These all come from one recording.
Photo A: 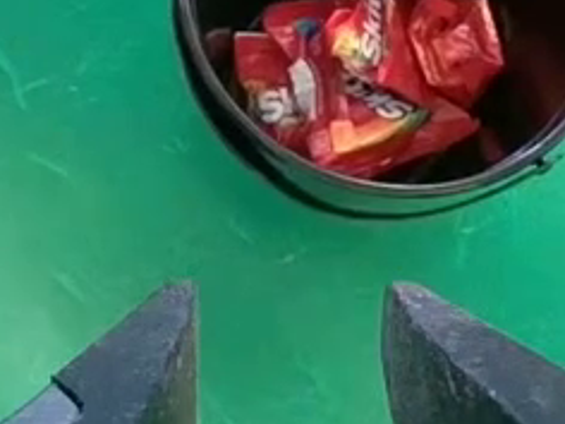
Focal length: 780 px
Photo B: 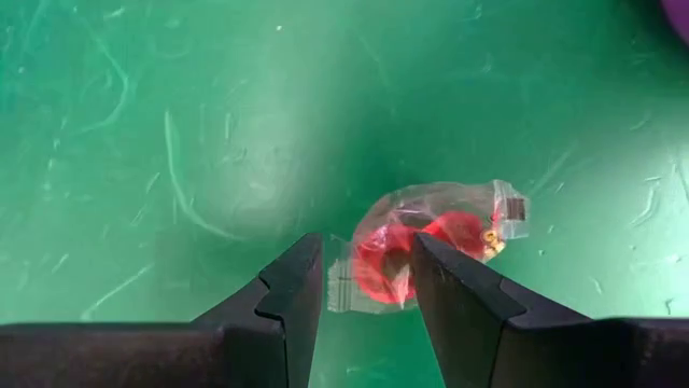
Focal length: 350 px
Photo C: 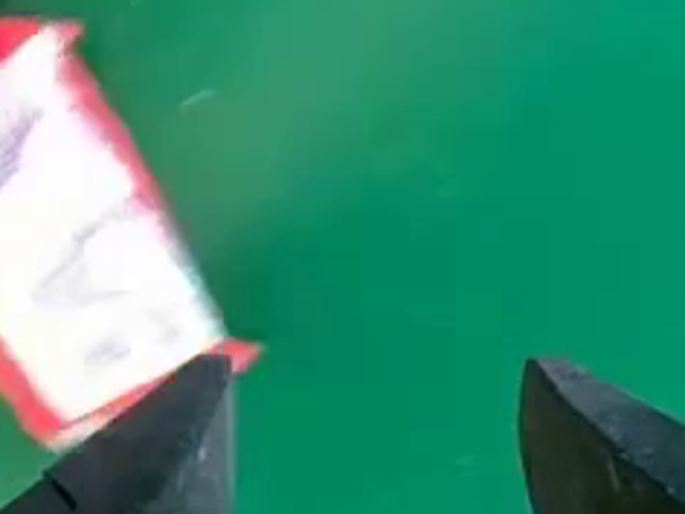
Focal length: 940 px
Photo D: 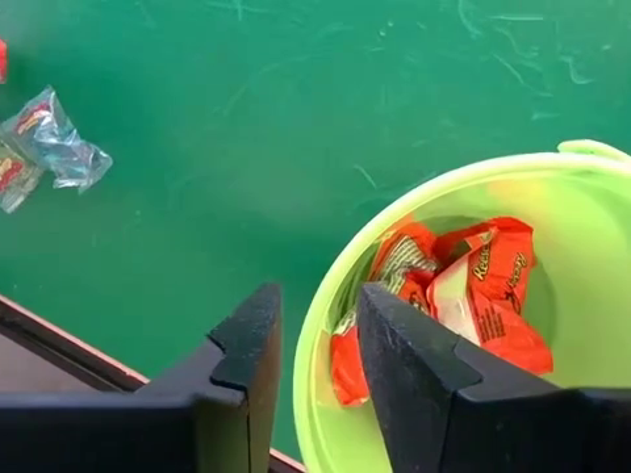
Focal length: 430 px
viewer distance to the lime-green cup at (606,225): 0.165 m
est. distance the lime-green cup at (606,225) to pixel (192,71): 0.218 m
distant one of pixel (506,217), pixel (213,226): Pixel (213,226)
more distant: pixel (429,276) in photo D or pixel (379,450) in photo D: Pixel (429,276) in photo D
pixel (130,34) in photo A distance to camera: 0.367 m
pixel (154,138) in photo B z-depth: 0.121 m
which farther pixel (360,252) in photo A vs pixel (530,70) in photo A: Pixel (360,252) in photo A
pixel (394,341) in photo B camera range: 0.124 m
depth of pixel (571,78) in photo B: 0.123 m
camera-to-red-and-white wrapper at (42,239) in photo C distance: 0.150 m
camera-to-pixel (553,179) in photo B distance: 0.124 m
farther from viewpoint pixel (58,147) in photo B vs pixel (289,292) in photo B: Pixel (58,147) in photo B
